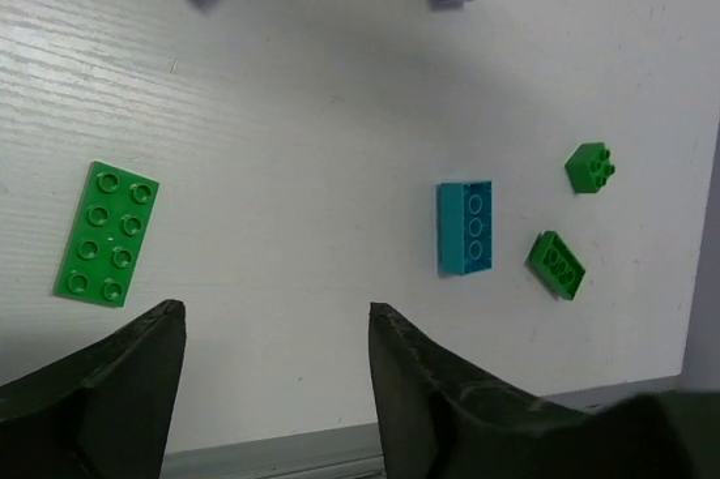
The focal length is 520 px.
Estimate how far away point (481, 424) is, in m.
0.060
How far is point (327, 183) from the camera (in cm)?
31.1
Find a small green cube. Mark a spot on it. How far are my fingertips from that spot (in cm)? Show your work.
Where the fingertips would meet: pixel (274, 313), depth ≈ 14.9 cm
Small green cube: pixel (588, 169), depth ≈ 42.7 cm
Ahead = object depth − fingertip depth = 42.7 − 14.9 = 27.8 cm
Right of the fingertips ≈ 25.3 cm
Down from the fingertips ≈ -8.9 cm
Distance = √(ahead² + right² + down²) = √(27.8² + 25.3² + (-8.9)²) = 38.6 cm
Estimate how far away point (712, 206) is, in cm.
61.6
